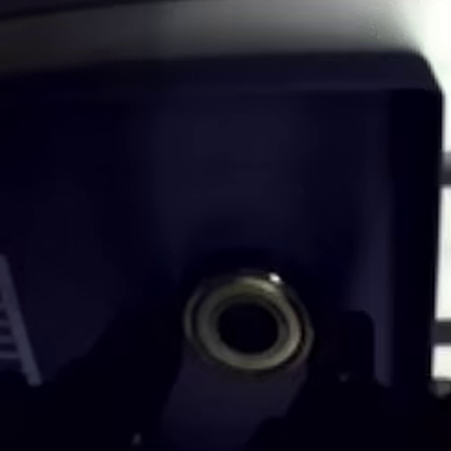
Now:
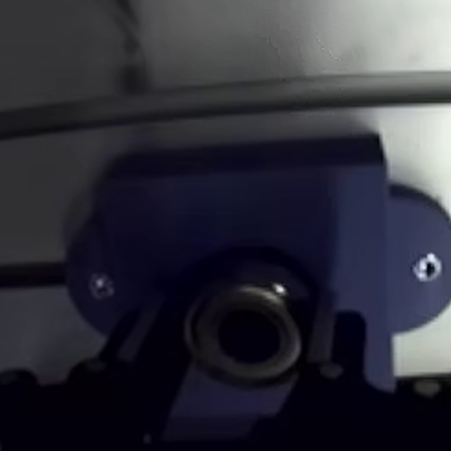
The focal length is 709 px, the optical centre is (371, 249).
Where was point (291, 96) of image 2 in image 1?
out of view
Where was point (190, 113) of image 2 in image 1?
out of view
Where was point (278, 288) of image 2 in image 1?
moved
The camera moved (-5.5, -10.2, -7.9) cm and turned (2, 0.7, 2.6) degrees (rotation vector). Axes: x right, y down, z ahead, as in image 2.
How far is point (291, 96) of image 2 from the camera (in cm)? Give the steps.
Match in image 1: out of view, so can't triangulate
Depth by eye ≈ 19.3 cm
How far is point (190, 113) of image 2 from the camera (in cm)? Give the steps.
Match in image 1: out of view, so can't triangulate
Depth by eye ≈ 19.3 cm
